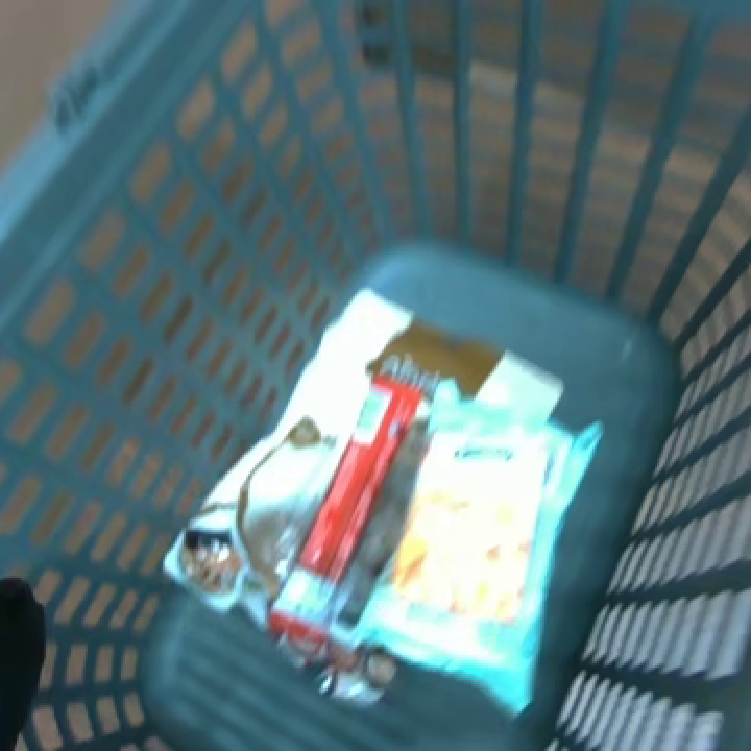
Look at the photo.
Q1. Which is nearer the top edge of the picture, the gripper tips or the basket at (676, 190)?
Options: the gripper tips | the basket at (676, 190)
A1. the basket at (676, 190)

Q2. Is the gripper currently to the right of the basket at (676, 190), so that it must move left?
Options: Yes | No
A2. No

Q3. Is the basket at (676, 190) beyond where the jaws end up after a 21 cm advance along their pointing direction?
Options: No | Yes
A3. Yes

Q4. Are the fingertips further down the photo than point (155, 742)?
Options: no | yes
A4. no

